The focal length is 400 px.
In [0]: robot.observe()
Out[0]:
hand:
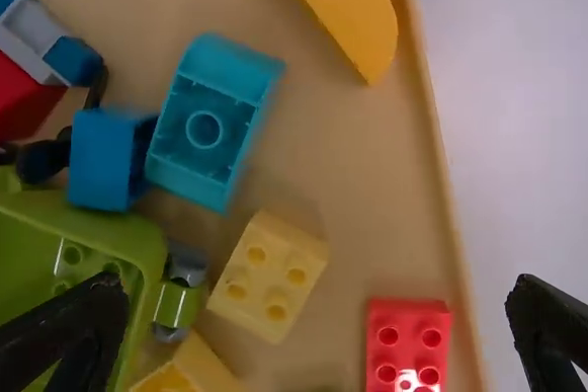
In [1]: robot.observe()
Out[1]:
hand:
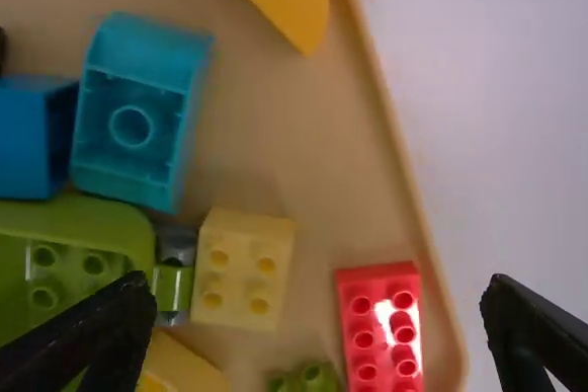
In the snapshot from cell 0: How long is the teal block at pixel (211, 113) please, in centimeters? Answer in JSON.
{"result_cm": 5.9}
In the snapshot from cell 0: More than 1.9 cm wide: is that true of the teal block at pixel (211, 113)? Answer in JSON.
{"result": true}
